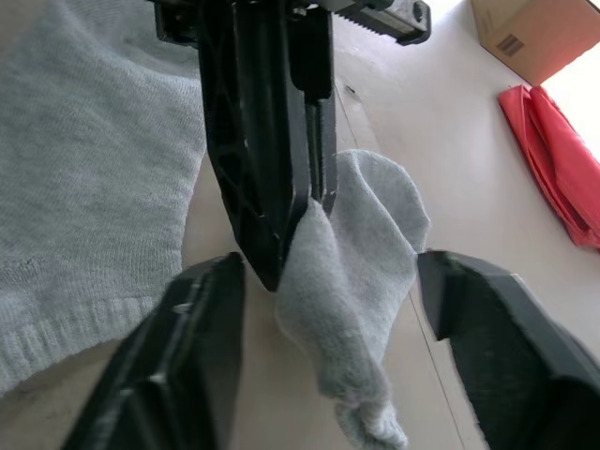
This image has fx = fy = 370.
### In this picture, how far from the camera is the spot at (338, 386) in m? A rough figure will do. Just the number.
0.07

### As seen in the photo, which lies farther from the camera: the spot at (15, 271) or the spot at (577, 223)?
spot at (577, 223)

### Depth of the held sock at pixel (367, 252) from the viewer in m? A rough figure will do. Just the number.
0.18

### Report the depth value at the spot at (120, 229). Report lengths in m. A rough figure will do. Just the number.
0.13

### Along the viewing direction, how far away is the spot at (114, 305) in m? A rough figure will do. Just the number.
0.12

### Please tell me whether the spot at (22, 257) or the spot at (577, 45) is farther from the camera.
spot at (577, 45)

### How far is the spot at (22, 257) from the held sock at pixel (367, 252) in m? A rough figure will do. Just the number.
0.14

